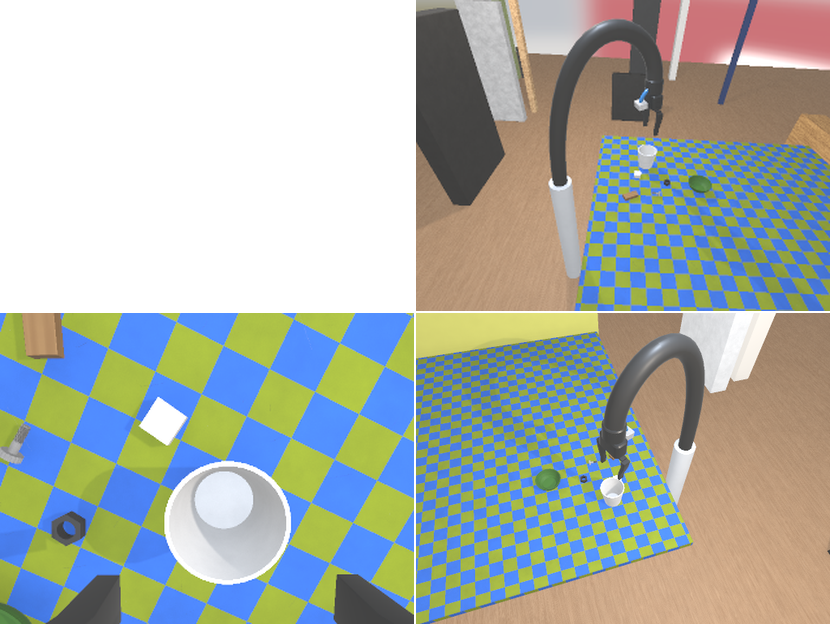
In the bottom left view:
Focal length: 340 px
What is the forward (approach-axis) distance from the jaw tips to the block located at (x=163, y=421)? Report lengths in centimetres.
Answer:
17.2 centimetres.
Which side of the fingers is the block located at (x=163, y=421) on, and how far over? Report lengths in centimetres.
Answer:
4.1 centimetres left.
